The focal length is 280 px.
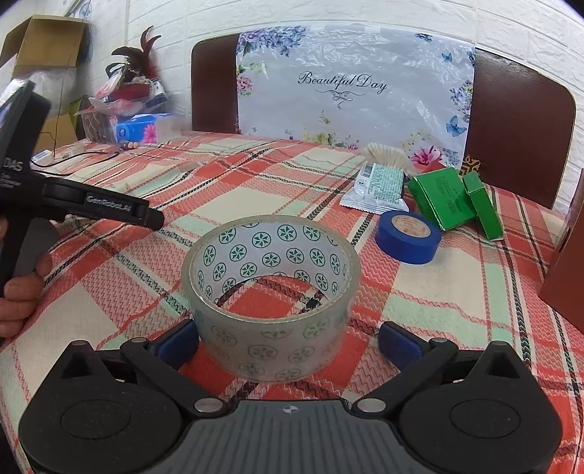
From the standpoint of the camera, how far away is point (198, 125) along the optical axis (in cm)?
65.6

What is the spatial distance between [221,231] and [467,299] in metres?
0.17

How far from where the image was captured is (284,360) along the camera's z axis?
0.352 ft

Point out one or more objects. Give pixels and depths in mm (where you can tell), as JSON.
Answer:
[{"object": "snack packet", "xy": [379, 184], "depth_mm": 266}, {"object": "blue tape roll", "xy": [407, 237], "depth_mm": 200}, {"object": "clear tape roll", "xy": [271, 296]}, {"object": "brown box", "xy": [568, 264]}]

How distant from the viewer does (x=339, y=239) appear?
5.24 inches

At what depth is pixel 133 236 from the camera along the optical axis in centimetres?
22.1

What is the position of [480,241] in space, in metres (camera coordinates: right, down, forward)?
(0.191, 0.001, 0.235)

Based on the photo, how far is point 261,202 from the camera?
28.0cm

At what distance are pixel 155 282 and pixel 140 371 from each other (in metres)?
0.12

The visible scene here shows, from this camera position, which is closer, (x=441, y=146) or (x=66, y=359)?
(x=66, y=359)

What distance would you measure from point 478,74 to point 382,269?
40.2cm

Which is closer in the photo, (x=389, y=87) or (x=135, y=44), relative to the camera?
(x=389, y=87)

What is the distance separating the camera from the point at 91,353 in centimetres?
6.6

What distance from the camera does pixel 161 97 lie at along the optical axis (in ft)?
2.07

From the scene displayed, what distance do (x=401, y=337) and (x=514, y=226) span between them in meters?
0.29

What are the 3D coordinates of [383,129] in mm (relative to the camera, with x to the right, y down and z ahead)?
(163, -194, 451)

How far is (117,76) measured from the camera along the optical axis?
1.717 feet

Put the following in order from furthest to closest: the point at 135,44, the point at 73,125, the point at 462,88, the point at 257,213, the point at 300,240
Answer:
1. the point at 73,125
2. the point at 135,44
3. the point at 462,88
4. the point at 257,213
5. the point at 300,240
